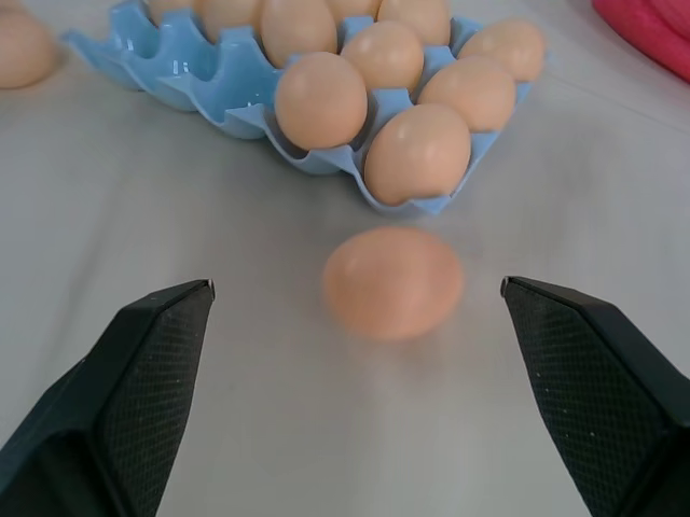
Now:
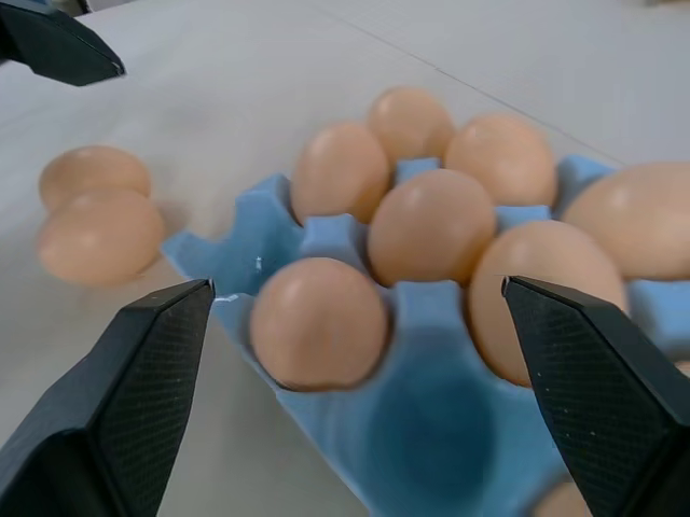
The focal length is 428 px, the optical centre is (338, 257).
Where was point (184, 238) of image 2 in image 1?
[81, 40]
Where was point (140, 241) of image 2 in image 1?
[42, 58]
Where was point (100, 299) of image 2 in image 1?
[15, 106]
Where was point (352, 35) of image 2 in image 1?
out of view
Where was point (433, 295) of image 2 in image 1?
[242, 43]
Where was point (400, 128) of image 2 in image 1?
out of view
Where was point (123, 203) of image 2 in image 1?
[22, 28]
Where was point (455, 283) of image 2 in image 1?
[254, 39]
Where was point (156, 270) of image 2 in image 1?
[57, 86]
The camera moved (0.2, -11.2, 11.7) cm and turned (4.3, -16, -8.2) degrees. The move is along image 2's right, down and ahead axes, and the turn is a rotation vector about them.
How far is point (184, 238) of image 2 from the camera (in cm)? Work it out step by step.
In image 1: (81, 40)
Lens distortion: small
Without the rotation = (81, 40) rotated by (-4.3, 16, 8.2) degrees = (254, 77)
Shift in y = 77 - 238 = -161 px
Pixels from centre = 77 - 257 = -180 px
Depth = (focal length * move down - pixels from centre * move ahead) / shift = (428 * (-11.2) - (-180) * 11.7) / (-161) = (-4793.6 - (-2106)) / (-161) = -2687.6 / (-161) = 16.7 cm
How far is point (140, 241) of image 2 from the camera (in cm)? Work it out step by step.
In image 1: (42, 58)
Lens distortion: small
Without the rotation = (42, 58) rotated by (-4.3, 16, 8.2) degrees = (222, 91)
Shift in y = 91 - 241 = -150 px
Pixels from centre = 91 - 257 = -166 px
Depth = (focal length * move down - pixels from centre * move ahead) / shift = (428 * (-11.2) - (-166) * 11.7) / (-150) = (-4793.6 - (-1942.2)) / (-150) = -2851.4 / (-150) = 19.0 cm
